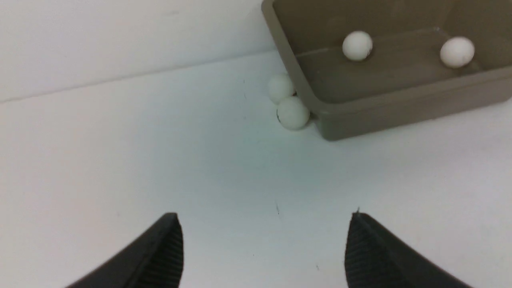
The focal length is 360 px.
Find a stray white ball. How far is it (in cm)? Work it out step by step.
Pixel: (358, 43)
Edge pixels: (342, 46), (372, 46)
Size in the image = 372 − 342 = 30 px
Physical size ≈ 3.9 cm
Depth = focal length × physical size / size in the image = 360 × 3.9 / 30 = 46.8 cm
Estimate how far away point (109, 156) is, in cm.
42.4
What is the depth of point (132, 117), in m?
0.462
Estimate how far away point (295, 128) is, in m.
0.425
